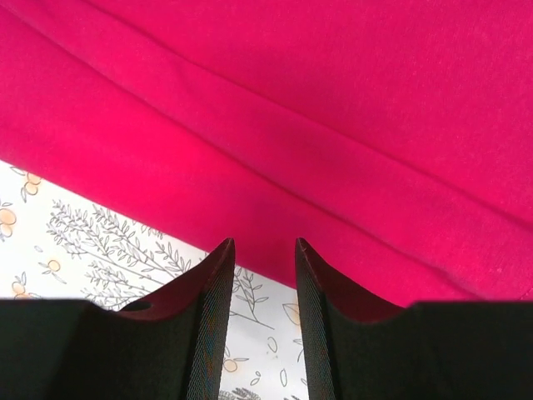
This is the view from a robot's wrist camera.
1. Left/right offset of the fabric at (361, 127) with respect to the end effector in inches?
Right by 1.9 inches
2. Need depth of the fabric at (361, 127) from the camera. Report lengths in inches.
Around 6.2 inches
